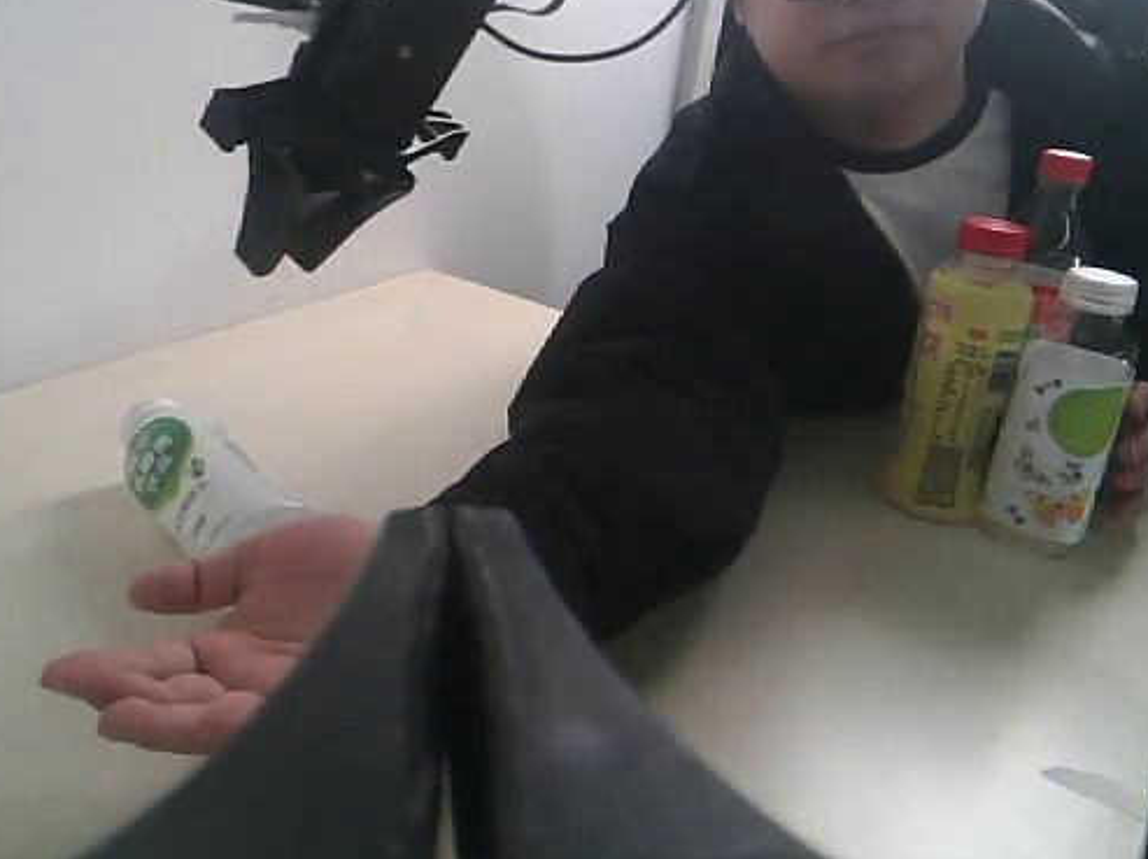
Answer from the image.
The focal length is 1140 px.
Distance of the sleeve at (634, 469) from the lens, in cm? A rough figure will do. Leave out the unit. 56
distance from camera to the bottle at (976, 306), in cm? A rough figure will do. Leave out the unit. 70
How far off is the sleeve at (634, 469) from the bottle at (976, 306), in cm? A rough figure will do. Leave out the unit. 28
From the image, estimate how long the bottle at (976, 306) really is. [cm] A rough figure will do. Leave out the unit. 20
